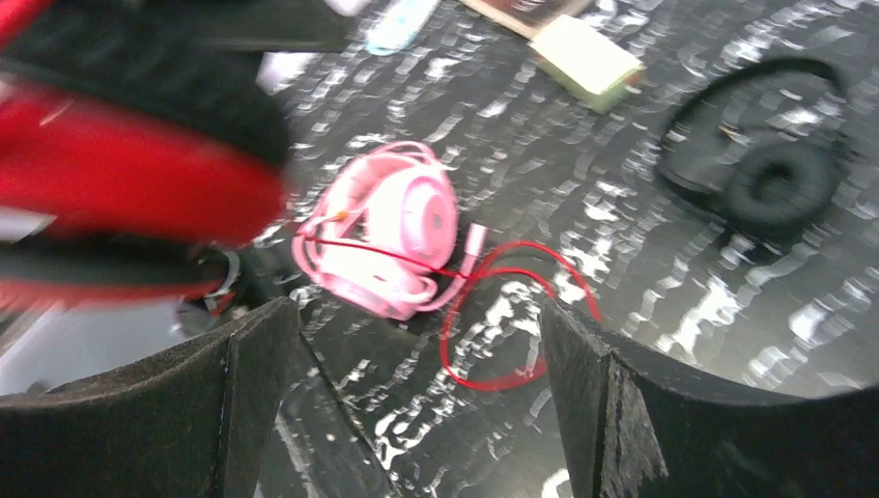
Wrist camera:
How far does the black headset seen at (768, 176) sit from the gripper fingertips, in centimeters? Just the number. 30.7
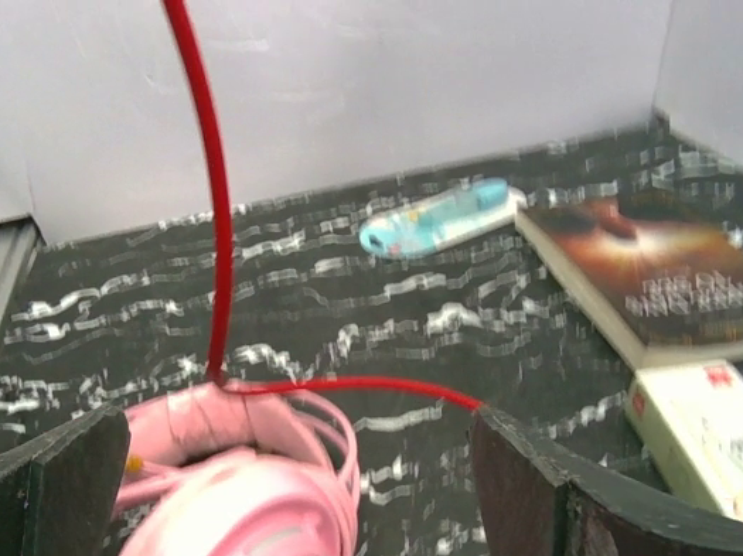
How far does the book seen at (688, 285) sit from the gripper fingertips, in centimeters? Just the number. 41.0
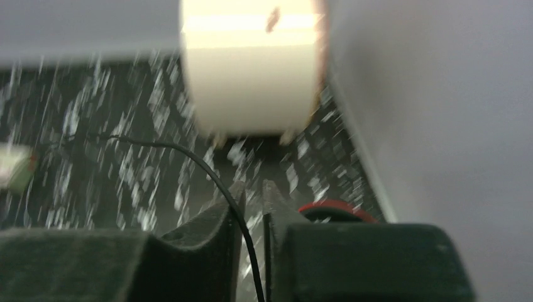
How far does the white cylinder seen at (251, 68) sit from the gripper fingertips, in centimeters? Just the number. 21.3
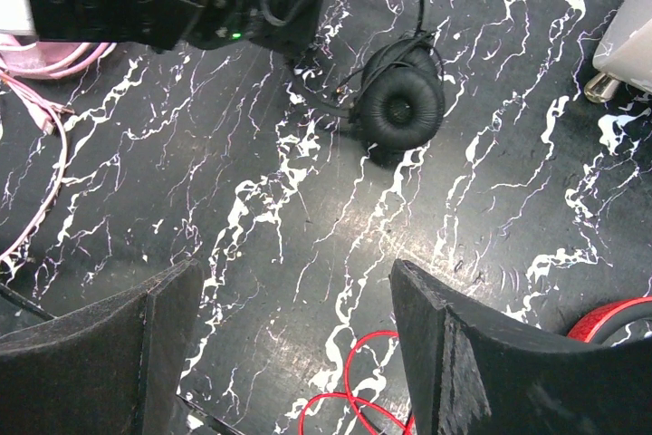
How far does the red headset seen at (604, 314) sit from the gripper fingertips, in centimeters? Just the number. 29.4
